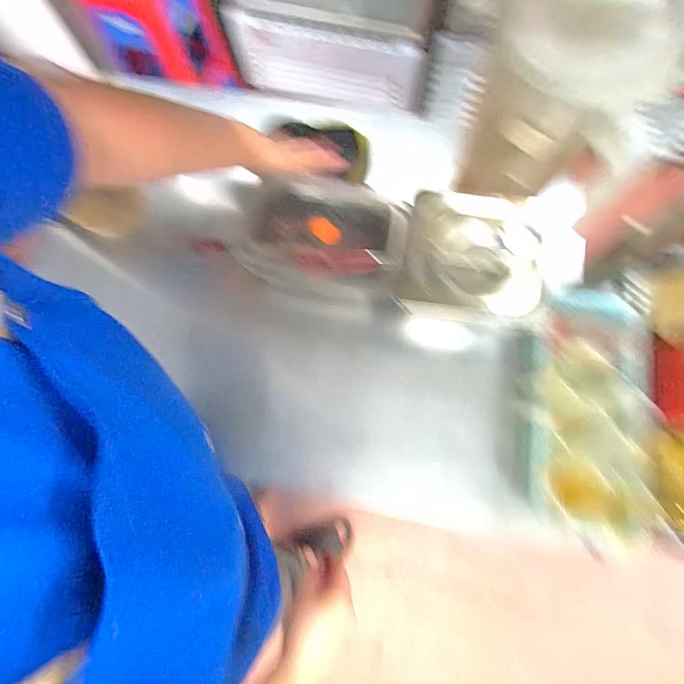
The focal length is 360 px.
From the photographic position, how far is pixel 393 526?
125.4cm

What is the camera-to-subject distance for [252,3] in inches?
51.16

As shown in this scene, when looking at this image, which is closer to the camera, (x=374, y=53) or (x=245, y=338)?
(x=245, y=338)

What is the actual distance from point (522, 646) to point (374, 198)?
4.901 feet

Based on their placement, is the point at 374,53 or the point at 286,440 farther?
the point at 374,53

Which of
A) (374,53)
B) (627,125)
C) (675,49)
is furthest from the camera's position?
(374,53)

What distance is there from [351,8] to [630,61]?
53.06 inches

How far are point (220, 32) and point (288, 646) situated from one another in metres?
1.893

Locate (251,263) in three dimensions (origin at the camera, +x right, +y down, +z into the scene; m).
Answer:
(-0.110, -0.095, 0.432)

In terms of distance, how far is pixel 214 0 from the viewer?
4.300 ft

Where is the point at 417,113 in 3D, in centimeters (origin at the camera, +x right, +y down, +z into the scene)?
(32.3, -97.5, 152.3)

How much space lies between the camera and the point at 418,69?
54.85 inches

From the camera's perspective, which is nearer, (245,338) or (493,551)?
(245,338)

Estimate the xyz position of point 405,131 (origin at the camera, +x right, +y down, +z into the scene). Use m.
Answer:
(0.283, -0.939, 1.590)

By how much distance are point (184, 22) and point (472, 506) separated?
1.817m

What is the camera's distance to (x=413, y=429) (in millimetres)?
877

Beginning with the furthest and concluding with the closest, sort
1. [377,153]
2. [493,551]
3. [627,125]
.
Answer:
[377,153] → [493,551] → [627,125]

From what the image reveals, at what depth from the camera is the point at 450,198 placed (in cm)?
43.4

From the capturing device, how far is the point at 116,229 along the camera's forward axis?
54.6cm

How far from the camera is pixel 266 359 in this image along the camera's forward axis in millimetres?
892

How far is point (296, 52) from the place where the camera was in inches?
55.67

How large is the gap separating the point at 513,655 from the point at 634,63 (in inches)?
61.17

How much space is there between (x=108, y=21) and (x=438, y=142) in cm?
125.3
